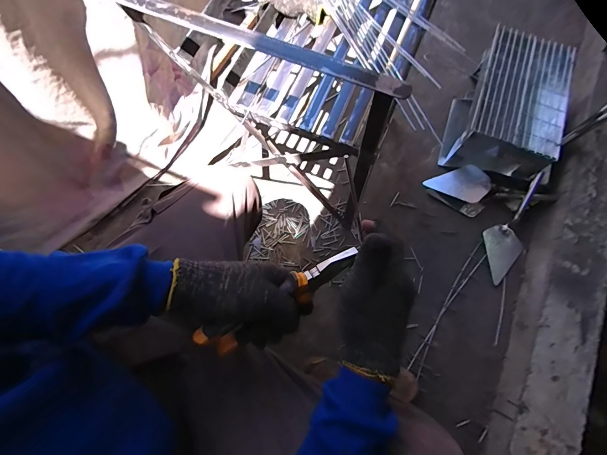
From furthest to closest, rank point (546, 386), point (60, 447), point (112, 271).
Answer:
point (546, 386), point (112, 271), point (60, 447)

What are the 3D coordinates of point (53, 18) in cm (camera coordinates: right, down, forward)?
(-52.6, -43.9, 66.2)

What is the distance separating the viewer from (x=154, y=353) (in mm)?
377

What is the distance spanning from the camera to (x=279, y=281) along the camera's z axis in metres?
0.35

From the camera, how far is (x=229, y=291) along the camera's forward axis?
29.7cm

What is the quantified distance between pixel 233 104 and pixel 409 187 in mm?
605

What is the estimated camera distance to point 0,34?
580 mm

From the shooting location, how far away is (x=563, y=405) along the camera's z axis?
2.305 feet

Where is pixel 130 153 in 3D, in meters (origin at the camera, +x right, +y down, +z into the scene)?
(-0.487, -0.208, 0.887)

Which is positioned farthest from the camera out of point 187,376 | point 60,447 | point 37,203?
point 37,203

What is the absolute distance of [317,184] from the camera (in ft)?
3.13

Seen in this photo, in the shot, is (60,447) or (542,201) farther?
(542,201)

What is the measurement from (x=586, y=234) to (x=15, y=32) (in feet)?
4.42

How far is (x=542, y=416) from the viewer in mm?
700

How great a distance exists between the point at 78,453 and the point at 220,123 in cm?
88.7

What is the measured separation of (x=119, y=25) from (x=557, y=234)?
1.20 metres

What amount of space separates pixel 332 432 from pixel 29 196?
915mm

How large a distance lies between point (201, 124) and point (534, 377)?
1112 mm

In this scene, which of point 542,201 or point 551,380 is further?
point 542,201

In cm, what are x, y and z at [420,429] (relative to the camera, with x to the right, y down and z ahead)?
(12.7, 22.0, 34.3)

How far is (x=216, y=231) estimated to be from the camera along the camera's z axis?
0.49m

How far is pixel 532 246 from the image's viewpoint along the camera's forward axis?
2.906 feet

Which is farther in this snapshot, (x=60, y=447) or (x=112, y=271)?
(x=112, y=271)
